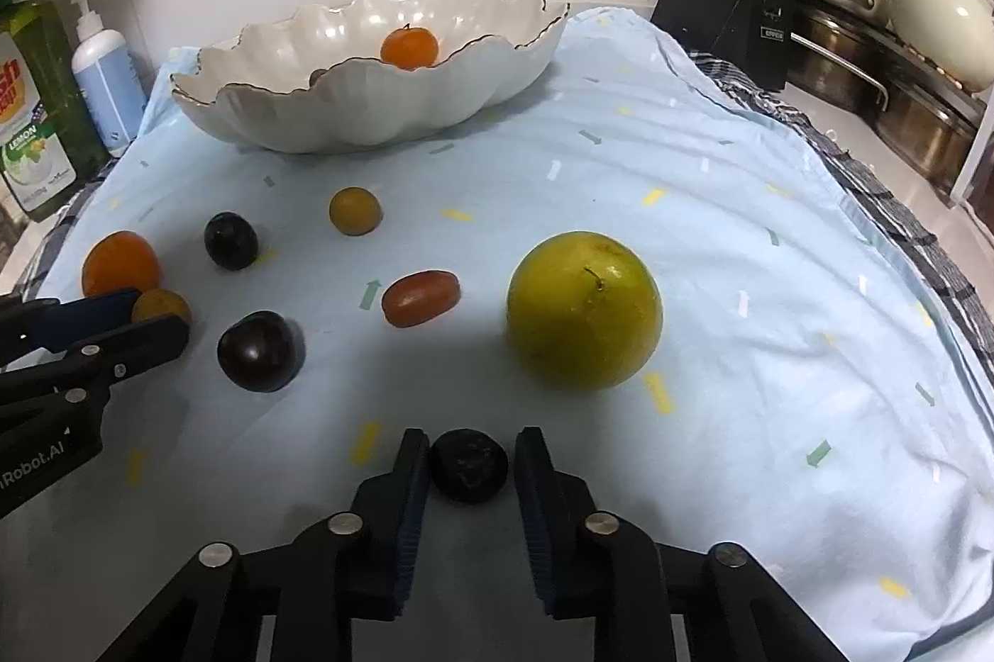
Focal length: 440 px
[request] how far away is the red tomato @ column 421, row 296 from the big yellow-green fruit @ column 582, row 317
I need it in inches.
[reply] About 2.5 inches
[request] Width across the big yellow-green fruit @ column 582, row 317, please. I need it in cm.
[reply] About 4.6 centimeters
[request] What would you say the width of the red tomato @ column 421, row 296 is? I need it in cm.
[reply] About 1.8 centimeters
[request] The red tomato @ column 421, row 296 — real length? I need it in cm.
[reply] About 3.0 centimeters
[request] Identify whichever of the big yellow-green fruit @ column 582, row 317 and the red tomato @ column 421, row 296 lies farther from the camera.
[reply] The red tomato
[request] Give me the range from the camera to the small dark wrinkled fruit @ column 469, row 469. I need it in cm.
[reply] About 11.3 centimeters
